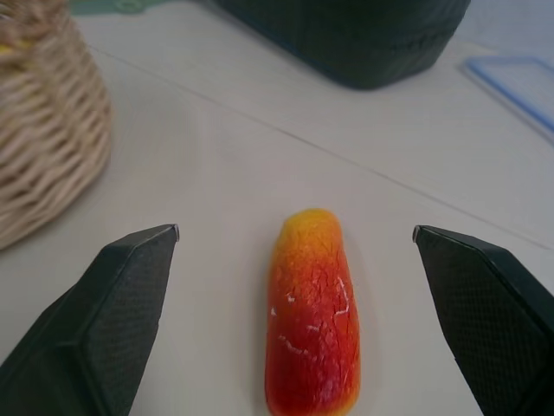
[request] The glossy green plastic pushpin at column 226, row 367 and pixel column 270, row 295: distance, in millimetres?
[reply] This photo doesn't show any glossy green plastic pushpin.
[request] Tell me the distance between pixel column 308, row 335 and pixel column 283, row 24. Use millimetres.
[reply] 357 mm.
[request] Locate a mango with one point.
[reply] column 312, row 312
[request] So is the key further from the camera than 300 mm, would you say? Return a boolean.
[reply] The camera can't see the key from here.
